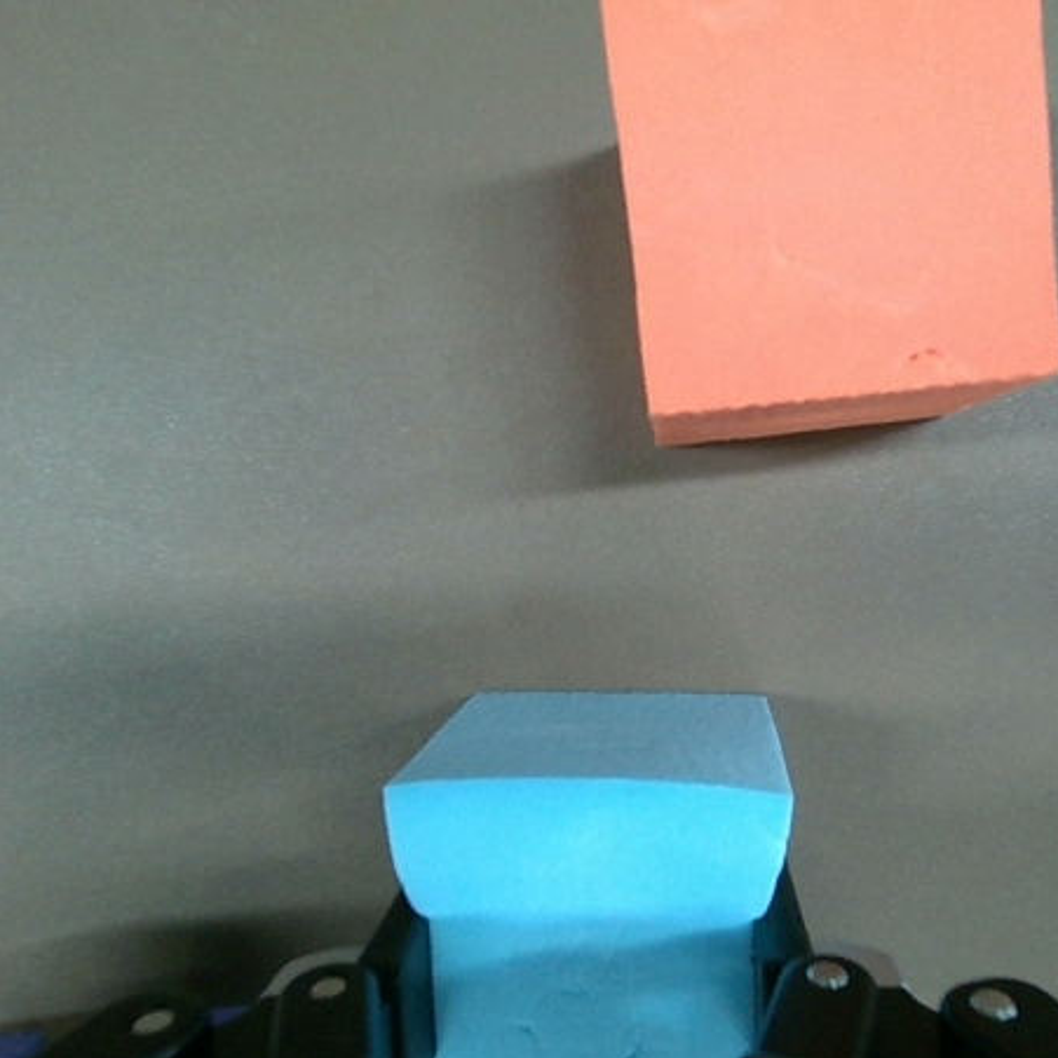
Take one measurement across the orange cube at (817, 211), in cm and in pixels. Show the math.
Real span ≈ 5.8 cm
Endpoints: (630, 223), (1052, 197)
Apparent span = √((1052 − 630)² + (223 − 197)²) = 423 px
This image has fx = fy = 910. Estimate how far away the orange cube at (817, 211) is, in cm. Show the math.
Distance = focal length × real span / apparent span = 910 × 5.8 / 423 = 12.5 cm
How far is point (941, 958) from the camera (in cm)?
19.2
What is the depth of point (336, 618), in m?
0.190
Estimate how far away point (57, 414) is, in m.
0.188
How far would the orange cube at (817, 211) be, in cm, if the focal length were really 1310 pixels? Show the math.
Distance = focal length × real span / apparent span = 1310 × 5.8 / 423 = 18.0 cm
